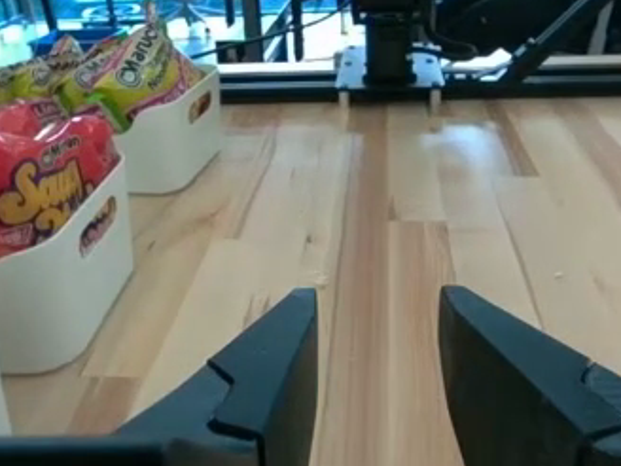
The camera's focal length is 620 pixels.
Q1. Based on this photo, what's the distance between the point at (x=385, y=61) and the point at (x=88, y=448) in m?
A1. 0.720

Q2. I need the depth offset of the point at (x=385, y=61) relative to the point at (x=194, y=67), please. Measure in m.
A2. 0.147

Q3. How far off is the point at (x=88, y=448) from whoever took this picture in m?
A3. 0.036

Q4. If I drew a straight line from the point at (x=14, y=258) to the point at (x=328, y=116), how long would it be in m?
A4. 0.454

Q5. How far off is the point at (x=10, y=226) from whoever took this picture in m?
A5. 0.307

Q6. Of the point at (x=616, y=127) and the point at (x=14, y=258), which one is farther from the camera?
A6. point at (x=616, y=127)

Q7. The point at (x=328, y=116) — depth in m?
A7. 0.699

